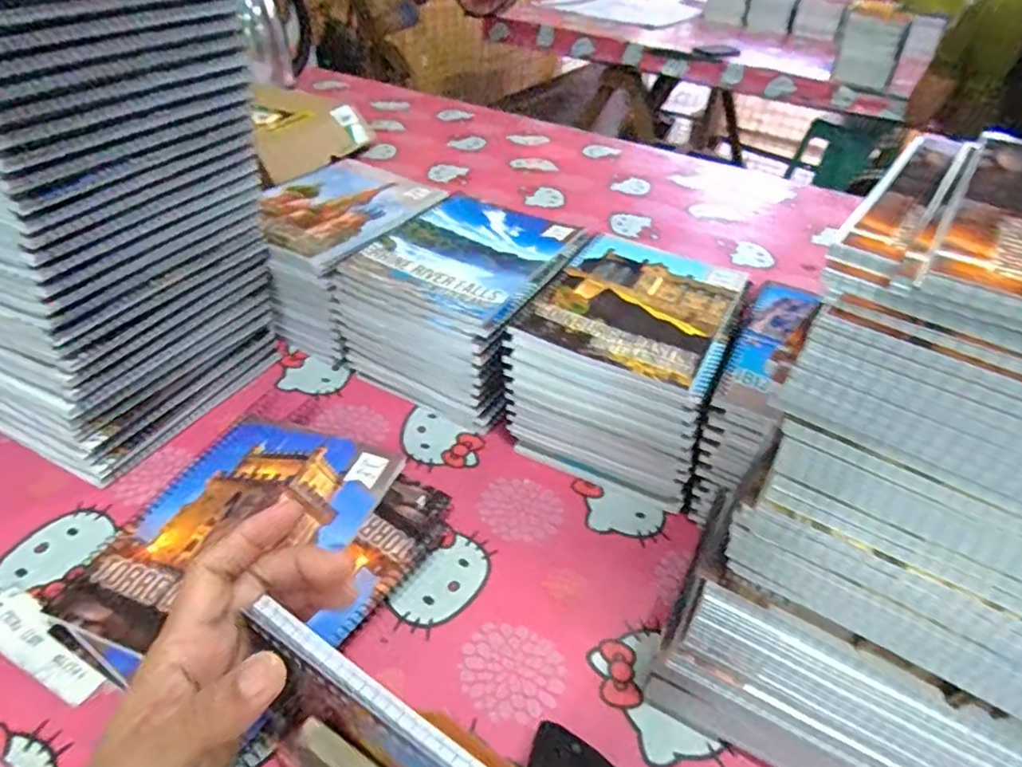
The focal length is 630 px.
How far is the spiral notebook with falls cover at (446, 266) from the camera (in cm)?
58.2
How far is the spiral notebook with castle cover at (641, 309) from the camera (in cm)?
53.5
